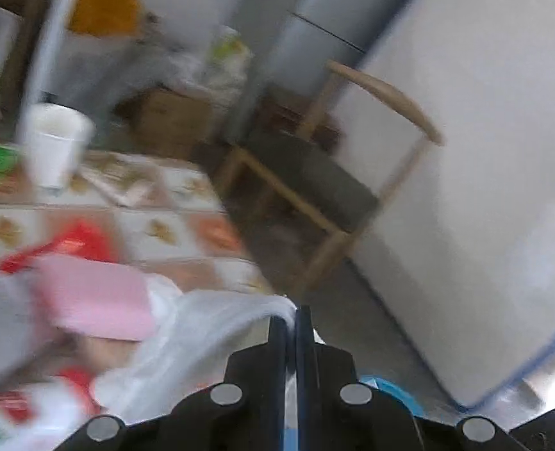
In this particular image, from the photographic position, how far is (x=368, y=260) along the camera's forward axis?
159.3 centimetres

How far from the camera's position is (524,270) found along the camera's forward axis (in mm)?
1124

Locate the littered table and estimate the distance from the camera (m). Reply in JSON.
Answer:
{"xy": [175, 225], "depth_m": 0.502}

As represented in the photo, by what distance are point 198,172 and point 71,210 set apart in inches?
10.05

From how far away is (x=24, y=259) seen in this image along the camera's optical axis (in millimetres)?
302

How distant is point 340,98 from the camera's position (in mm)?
1836

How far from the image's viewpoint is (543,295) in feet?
3.501

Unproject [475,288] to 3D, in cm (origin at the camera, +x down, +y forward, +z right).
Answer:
(22.3, 124.6, 69.0)

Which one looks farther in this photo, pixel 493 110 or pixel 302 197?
pixel 493 110

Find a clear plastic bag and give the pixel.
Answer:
(186, 346)

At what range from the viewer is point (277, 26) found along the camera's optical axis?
167.2cm

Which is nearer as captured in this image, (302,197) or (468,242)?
(302,197)

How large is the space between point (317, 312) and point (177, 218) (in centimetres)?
87.8

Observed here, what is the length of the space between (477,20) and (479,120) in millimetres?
470

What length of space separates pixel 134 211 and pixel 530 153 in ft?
4.161

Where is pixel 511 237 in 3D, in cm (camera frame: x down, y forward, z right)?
(4.2, 117.1, 79.4)

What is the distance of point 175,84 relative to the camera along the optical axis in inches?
56.89

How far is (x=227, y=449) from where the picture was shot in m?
0.065

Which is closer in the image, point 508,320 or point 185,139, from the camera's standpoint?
point 508,320
